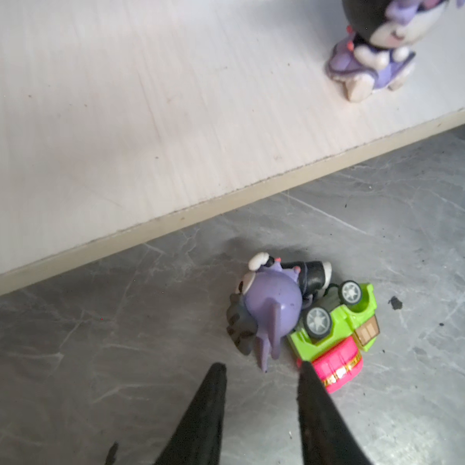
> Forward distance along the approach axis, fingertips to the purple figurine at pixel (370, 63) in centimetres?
5.5 centimetres
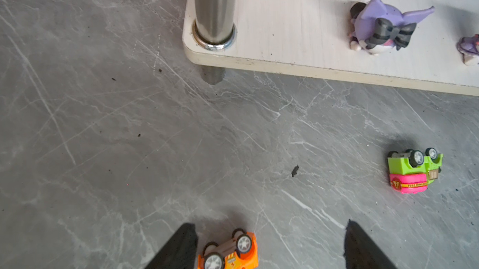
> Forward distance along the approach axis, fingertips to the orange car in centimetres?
3.5 centimetres
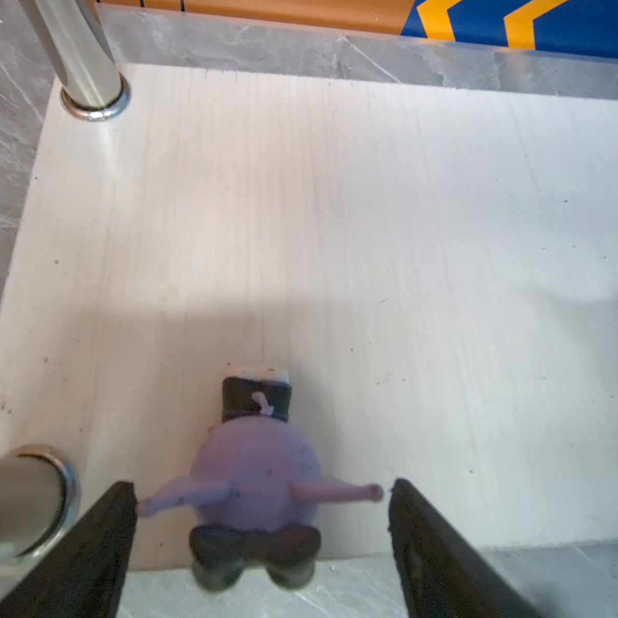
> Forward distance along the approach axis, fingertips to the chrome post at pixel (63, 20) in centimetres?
9.5 centimetres
